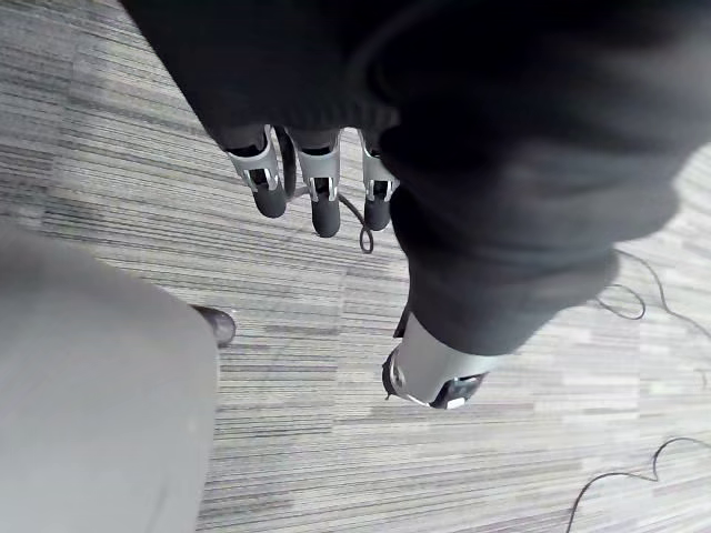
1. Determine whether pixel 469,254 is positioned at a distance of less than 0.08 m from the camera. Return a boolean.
True
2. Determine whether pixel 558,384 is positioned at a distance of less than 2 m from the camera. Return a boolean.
True
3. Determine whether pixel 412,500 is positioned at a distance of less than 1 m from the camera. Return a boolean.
True
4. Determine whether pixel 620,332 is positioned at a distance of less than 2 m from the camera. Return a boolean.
True
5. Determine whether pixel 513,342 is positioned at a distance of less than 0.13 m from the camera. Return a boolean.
True
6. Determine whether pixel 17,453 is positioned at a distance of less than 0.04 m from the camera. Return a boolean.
False
